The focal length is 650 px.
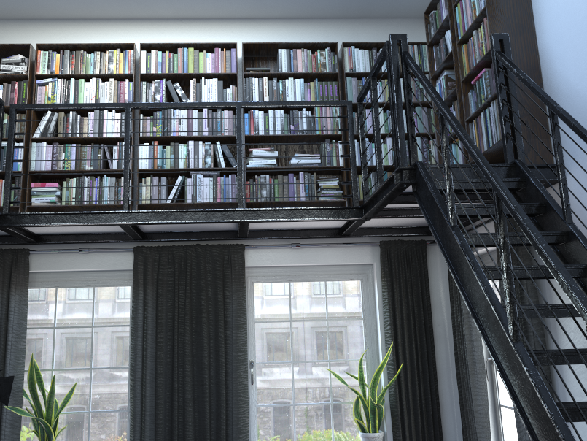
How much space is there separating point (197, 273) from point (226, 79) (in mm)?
1732

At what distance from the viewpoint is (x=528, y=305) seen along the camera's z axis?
270 cm

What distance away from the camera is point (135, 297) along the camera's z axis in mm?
5371

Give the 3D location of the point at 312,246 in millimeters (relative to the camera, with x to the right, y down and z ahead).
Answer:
(161, 219, 5583)

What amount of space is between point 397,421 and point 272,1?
3.72 m

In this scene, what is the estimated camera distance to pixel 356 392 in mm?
5421

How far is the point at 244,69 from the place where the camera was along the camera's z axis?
5876 millimetres

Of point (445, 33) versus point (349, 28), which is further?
point (349, 28)

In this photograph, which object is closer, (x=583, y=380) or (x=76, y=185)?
(x=583, y=380)

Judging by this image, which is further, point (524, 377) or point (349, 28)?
point (349, 28)

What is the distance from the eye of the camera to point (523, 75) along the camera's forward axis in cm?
353

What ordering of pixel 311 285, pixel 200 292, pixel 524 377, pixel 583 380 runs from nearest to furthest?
pixel 524 377, pixel 583 380, pixel 200 292, pixel 311 285

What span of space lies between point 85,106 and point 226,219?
4.47 ft

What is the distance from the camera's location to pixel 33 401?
5.11m

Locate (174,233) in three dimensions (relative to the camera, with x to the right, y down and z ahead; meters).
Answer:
(-1.02, 0.11, 5.52)

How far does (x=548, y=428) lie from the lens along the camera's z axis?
2241mm

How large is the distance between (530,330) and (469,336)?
103cm

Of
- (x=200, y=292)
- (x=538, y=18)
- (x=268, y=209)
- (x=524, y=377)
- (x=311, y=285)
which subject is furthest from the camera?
(x=311, y=285)

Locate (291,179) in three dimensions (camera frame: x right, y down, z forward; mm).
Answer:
(-19, -350, 5473)

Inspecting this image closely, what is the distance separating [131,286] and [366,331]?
6.77 ft

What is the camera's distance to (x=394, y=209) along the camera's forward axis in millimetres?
4794

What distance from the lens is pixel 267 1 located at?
5.68m

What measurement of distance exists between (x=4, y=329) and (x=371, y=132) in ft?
11.3
